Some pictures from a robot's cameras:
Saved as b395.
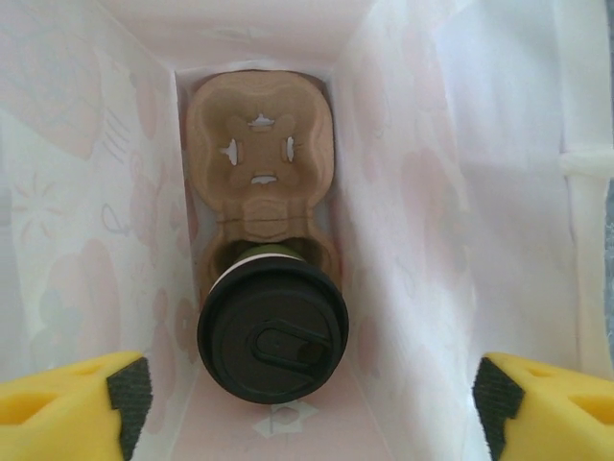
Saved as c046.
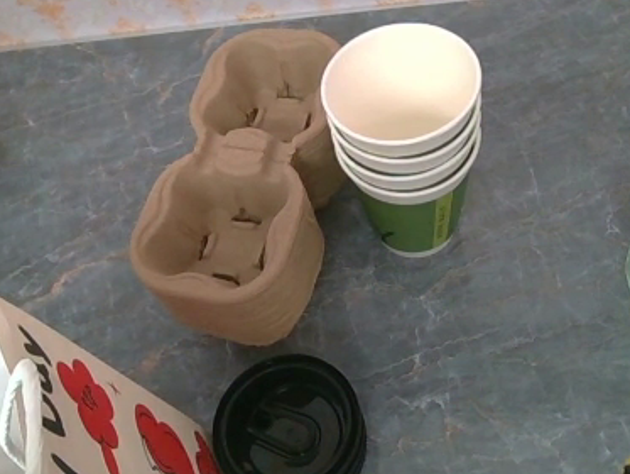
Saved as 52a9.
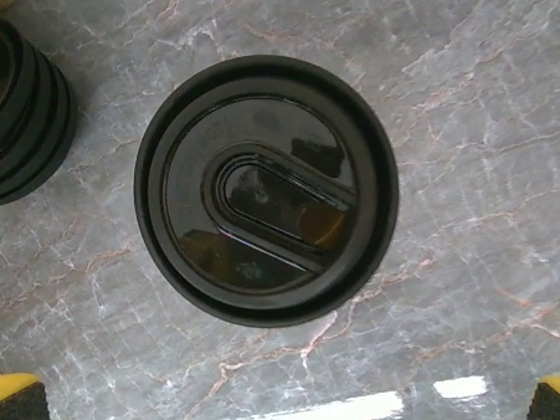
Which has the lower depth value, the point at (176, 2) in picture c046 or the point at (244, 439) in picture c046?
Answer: point at (244, 439) in picture c046
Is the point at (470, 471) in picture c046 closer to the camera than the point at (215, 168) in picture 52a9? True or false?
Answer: False
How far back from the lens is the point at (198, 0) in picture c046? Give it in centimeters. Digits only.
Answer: 65.7
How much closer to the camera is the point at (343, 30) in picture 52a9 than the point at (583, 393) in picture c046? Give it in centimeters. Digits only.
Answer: 15.5
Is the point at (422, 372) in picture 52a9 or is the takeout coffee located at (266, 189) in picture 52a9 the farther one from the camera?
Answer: point at (422, 372) in picture 52a9
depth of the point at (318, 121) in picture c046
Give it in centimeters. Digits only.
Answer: 43.2
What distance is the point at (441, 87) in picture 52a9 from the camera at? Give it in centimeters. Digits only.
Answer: 26.4
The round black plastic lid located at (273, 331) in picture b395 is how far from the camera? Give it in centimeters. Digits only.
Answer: 20.1
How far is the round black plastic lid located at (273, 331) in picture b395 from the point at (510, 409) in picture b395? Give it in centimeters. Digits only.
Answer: 13.9
